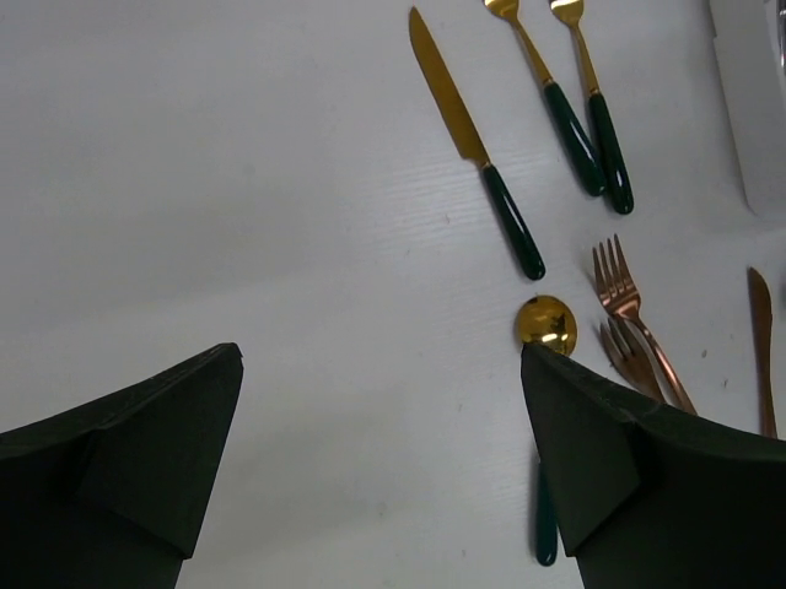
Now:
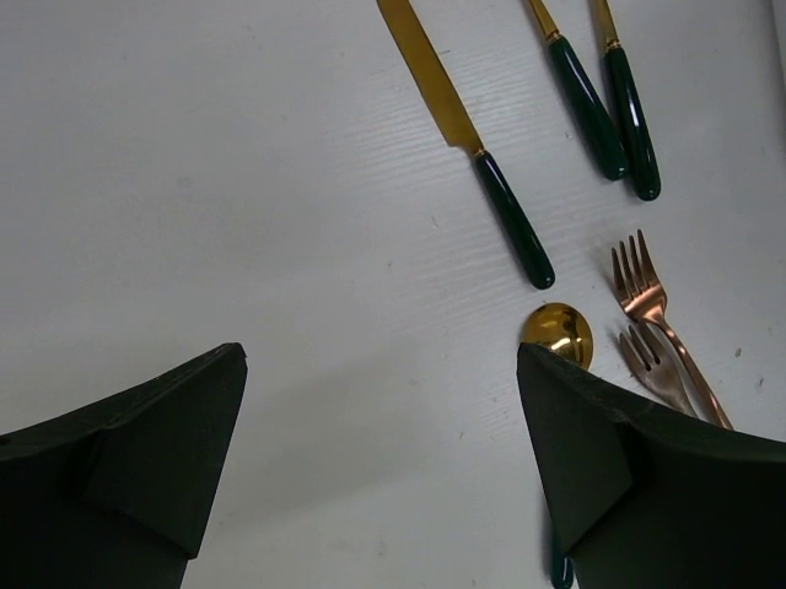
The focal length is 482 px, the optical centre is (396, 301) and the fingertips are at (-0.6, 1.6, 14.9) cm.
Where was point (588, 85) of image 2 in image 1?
[575, 120]
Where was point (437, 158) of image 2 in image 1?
[452, 168]
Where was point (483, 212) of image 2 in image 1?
[487, 214]
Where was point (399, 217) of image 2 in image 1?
[418, 212]
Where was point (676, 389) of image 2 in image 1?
[650, 383]
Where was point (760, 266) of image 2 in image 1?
[720, 279]
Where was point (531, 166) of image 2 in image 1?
[528, 180]
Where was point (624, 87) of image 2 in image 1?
[604, 124]
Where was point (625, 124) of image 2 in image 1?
[605, 153]
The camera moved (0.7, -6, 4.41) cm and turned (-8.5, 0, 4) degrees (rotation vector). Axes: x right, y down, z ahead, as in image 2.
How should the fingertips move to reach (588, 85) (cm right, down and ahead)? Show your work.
In image 1: (575, 120)
Lens distortion: small
Without the rotation = (575, 120) rotated by (8.5, 0, -4) degrees = (571, 20)
Parallax in y = 20 - 85 = -65 px
Pixels from centre = 20 - 301 = -281 px
Depth = (focal length × move down - pixels from centre × move ahead) / parallax = (482 × (-6) - (-281) × 4.41) / (-65) = (-2892 - (-1239.21)) / (-65) = -1652.79 / (-65) = 25.4 cm
Right of the camera ≈ 10.3 cm
Down from the camera ≈ -11.5 cm
From the fingertips = (right, down, depth) - fingertips = (10.3, -11.5, 25.4) - (-0.6, 1.6, 14.9) = (10.9, -13.1, 10.5) cm
Between the fingers? no
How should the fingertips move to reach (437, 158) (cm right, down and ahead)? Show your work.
In image 1: (452, 168)
Lens distortion: small
Without the rotation = (452, 168) rotated by (8.5, 0, -4) degrees = (443, 83)
Parallax in y = 83 - 158 = -75 px
Pixels from centre = 83 - 301 = -218 px
Depth = (focal length × move down - pixels from centre × move ahead) / parallax = (482 × (-6) - (-218) × 4.41) / (-75) = (-2892 - (-961.38)) / (-75) = -1930.62 / (-75) = 25.7 cm
Right of the camera = (x - centre x) × depth / focal length = (437 - 396) × 25.7 / 482 = 2.2 cm
Down from the camera = (y - centre y) × depth / focal length = (158 - 301) × 25.7 / 482 = -7.6 cm
From the fingertips = (right, down, depth) - fingertips = (2.2, -7.6, 25.7) - (-0.6, 1.6, 14.9) = (2.8, -9.2, 10.8) cm
Between the fingers? no
